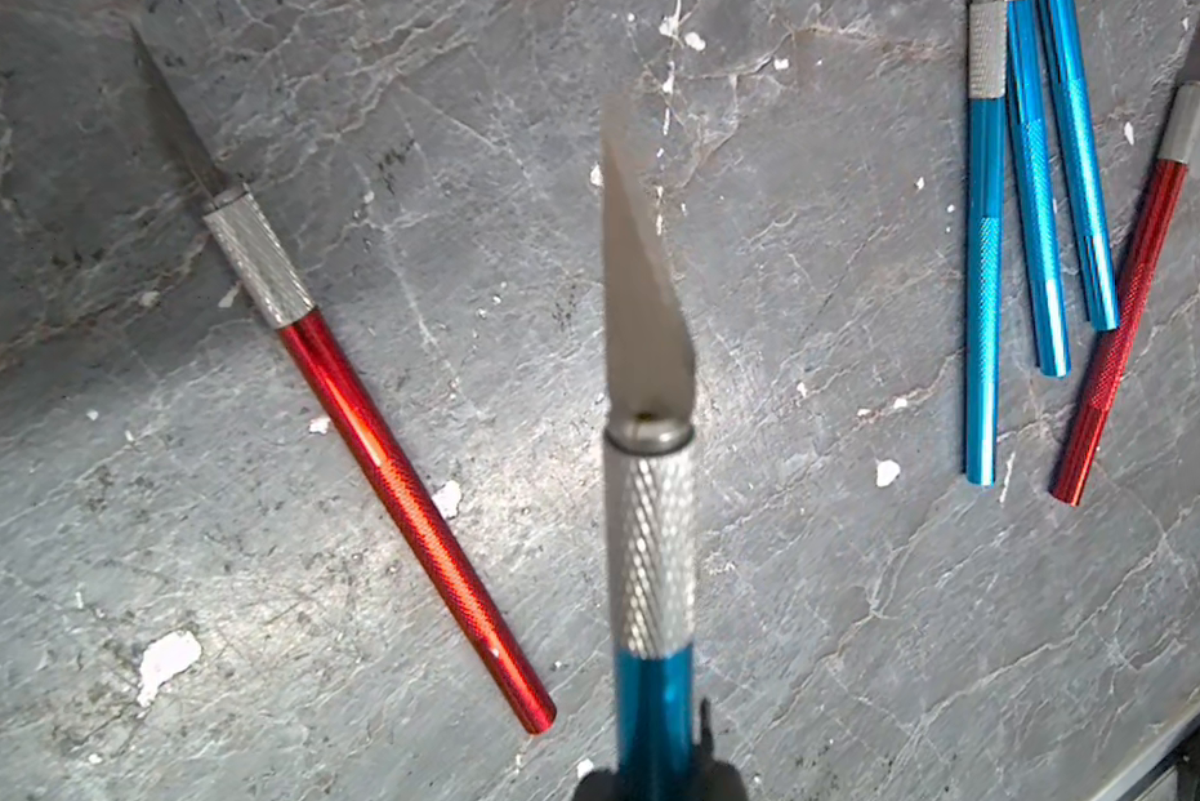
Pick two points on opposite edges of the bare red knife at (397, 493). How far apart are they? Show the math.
True size ≈ 13.5 cm
Edge pixels: (135, 52), (540, 734)
Size in pixels = √((540 − 135)² + (734 − 52)²) = 793 px
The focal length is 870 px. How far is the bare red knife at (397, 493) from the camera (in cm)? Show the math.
Depth = focal length × true size / size in pixels = 870 × 13.5 / 793 = 14.8 cm
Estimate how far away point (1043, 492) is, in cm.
24.8
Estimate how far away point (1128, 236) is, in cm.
24.2
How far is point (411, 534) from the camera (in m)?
0.156
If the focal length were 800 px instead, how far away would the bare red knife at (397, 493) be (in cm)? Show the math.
Depth = focal length × true size / size in pixels = 800 × 13.5 / 793 = 13.6 cm
